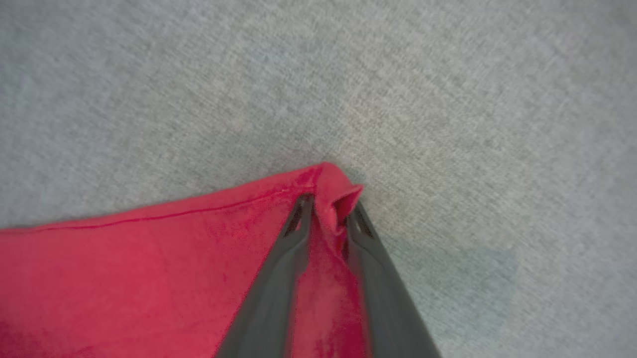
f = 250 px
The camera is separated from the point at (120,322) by 10.1 cm.
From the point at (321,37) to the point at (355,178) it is 5.1 cm.
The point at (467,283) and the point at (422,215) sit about 4.3 cm from each other.
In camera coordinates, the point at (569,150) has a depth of 9.3 cm.
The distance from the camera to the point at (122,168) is 9.1 cm.
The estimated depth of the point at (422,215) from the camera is 9.9 cm.
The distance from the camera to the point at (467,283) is 10.9 cm.
